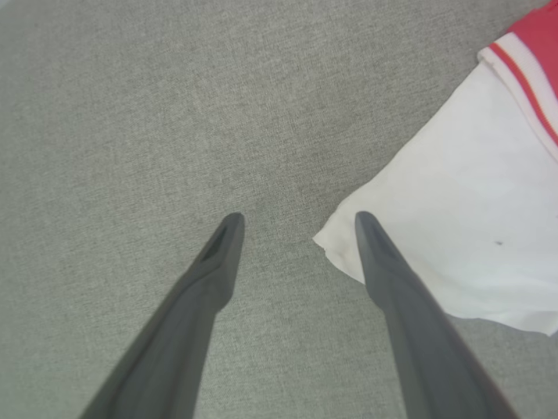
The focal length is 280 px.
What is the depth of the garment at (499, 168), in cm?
13.9
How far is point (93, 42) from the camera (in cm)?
18.2
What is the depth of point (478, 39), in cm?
14.1
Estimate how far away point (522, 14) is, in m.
0.14
